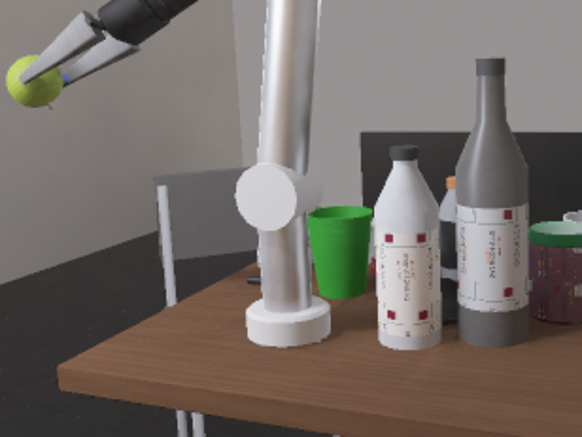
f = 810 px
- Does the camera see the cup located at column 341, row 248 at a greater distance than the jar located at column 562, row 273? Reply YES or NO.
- YES
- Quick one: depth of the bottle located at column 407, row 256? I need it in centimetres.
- I'd say 83.9 centimetres.
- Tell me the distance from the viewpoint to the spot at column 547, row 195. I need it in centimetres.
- That's 150.6 centimetres.
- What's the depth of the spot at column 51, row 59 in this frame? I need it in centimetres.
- I'd say 94.3 centimetres.
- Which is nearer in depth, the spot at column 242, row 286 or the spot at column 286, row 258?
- Going with the spot at column 286, row 258.
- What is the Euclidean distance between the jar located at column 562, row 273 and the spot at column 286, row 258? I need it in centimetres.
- 30.6 centimetres or so.
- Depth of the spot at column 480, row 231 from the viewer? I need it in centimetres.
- Depth: 82.9 centimetres.
